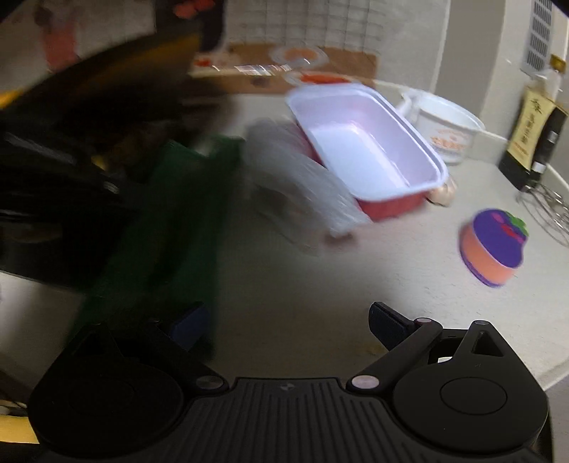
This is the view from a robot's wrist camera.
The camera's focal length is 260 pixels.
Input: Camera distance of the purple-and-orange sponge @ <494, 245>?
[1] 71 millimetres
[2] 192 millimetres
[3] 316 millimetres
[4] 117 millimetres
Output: [2]
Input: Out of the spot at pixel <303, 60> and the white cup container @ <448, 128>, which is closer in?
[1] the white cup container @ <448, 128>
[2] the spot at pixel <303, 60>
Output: [1]
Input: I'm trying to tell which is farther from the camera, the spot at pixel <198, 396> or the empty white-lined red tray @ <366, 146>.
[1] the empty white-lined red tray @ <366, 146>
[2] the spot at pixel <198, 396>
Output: [1]
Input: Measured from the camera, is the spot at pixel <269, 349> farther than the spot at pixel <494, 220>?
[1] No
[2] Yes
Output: [1]
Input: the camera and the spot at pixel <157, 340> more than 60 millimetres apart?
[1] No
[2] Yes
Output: [2]
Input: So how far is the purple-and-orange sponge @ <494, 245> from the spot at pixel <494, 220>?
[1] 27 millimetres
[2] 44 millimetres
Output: [2]
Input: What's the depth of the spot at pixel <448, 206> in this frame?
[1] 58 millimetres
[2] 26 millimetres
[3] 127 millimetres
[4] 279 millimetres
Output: [4]
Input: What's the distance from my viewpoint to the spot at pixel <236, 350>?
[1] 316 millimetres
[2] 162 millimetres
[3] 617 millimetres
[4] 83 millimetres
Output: [2]
